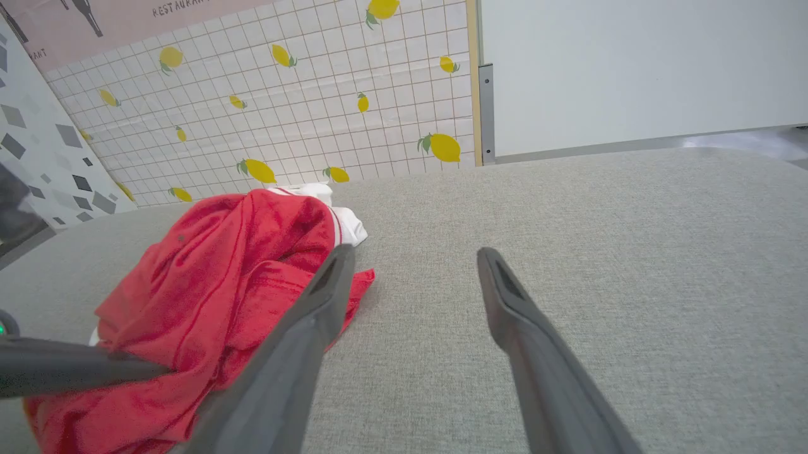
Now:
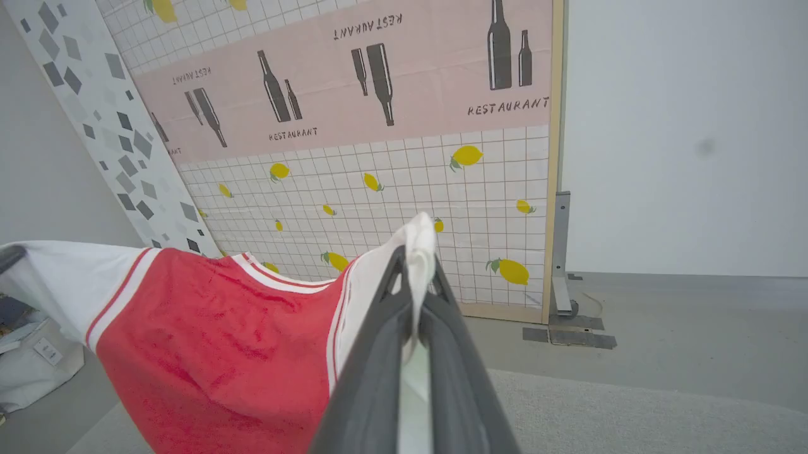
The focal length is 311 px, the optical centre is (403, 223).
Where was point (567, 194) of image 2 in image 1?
[489, 65]
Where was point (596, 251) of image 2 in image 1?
[521, 130]
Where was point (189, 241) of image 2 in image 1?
[76, 177]
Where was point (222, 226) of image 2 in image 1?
[113, 148]
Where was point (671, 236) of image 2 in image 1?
[586, 103]
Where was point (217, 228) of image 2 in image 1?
[107, 153]
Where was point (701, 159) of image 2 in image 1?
[606, 15]
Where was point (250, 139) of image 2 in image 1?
[129, 19]
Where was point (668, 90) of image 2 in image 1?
out of view
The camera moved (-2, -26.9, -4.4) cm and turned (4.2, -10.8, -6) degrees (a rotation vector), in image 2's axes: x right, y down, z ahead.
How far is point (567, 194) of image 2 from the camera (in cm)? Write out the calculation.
In image 1: (489, 65)
Lens distortion: small
With the camera's turn undone = (489, 65) rotated by (-4.2, 10.8, 6) degrees = (568, 95)
Disparity in y = 95 - 194 = -99 px
Pixels from centre = 95 - 223 = -128 px
Depth = (focal length * move down - pixels from centre * move ahead) / disparity = (311 * (-26.9) - (-128) * (-4.4)) / (-99) = (-8365.9 - 563.2) / (-99) = -8929.1 / (-99) = 90.2 cm
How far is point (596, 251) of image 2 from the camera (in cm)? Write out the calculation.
In image 1: (521, 130)
Lens distortion: small
With the camera's turn undone = (521, 130) rotated by (-4.2, 10.8, 6) degrees = (600, 163)
Disparity in y = 163 - 251 = -88 px
Pixels from centre = 163 - 223 = -60 px
Depth = (focal length * move down - pixels from centre * move ahead) / disparity = (311 * (-26.9) - (-60) * (-4.4)) / (-88) = (-8365.9 - 264) / (-88) = -8629.9 / (-88) = 98.1 cm
